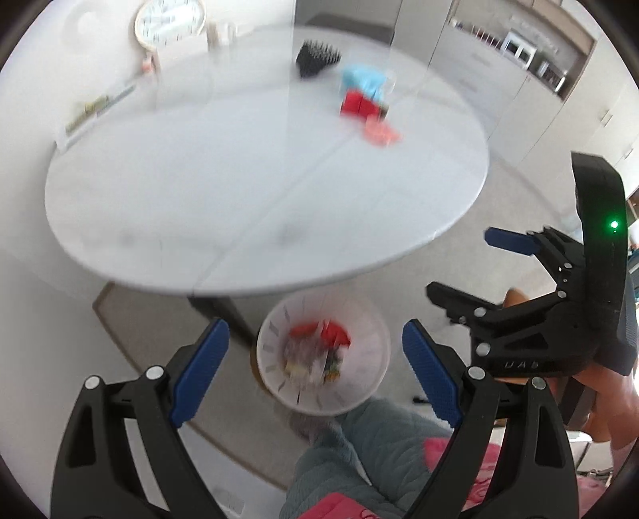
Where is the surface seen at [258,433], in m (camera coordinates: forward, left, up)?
(0.772, 0.220, -0.671)

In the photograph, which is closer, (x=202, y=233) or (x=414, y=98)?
(x=202, y=233)

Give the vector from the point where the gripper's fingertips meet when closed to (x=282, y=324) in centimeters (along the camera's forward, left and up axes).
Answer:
(41.8, 7.3, -10.9)

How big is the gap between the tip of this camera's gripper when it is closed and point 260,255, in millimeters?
152

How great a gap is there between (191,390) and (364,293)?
3.389ft

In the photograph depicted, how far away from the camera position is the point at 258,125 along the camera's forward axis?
35.9 cm

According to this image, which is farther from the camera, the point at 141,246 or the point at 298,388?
the point at 298,388

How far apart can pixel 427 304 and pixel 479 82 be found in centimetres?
196.0

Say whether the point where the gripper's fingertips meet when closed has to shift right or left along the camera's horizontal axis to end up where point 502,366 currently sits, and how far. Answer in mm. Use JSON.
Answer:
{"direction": "right", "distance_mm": 103}

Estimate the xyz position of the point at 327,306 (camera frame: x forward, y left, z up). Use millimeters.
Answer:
(579, -29, -107)

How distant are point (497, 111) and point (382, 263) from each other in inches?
91.89

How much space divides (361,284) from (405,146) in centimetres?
77.0

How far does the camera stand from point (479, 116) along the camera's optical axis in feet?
5.180

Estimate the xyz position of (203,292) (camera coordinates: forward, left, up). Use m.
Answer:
(0.240, 0.118, -0.032)

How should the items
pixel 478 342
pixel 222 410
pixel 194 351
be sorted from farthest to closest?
pixel 222 410 > pixel 478 342 > pixel 194 351

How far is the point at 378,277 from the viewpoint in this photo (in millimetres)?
1105

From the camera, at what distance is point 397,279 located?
1.111 m

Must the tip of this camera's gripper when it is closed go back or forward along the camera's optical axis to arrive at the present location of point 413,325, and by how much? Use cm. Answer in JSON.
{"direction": "back", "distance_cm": 2.7}

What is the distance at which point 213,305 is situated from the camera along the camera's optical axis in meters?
0.394

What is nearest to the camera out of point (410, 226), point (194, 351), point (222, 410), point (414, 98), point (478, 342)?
point (194, 351)

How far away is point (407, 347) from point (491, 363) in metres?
0.054

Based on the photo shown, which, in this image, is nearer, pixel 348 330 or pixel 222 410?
pixel 348 330

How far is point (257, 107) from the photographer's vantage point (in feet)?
1.260

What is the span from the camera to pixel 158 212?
0.271m

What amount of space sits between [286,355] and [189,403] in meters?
0.600

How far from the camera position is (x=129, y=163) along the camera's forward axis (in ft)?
1.001

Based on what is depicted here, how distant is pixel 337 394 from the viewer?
494 mm
